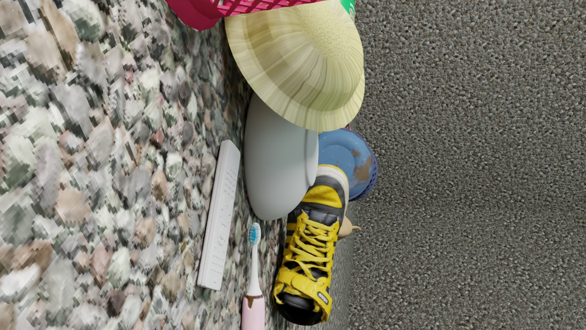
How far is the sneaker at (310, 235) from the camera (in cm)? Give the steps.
Edge pixels: (323, 164), (298, 324)
Actual size across the view: about 23.0 cm
Apparent size = sqrt((323 - 298)^2 + (324 - 164)^2) = 162 px
Focal length: about 420 px
Distance = focal length * actual size / apparent size = 420 * 23.0 / 162 = 59.6 cm
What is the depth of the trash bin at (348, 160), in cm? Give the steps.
Edge pixels: (323, 132), (371, 189)
Actual size across the view: about 14.6 cm
Apparent size = sqrt((371 - 323)^2 + (189 - 132)^2) = 75 px
Distance = focal length * actual size / apparent size = 420 * 14.6 / 75 = 81.8 cm
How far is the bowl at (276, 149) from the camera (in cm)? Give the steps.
Edge pixels: (260, 98), (260, 219)
Actual size across the view: about 15.2 cm
Apparent size = 219 - 98 = 121 px
Distance = focal length * actual size / apparent size = 420 * 15.2 / 121 = 52.8 cm
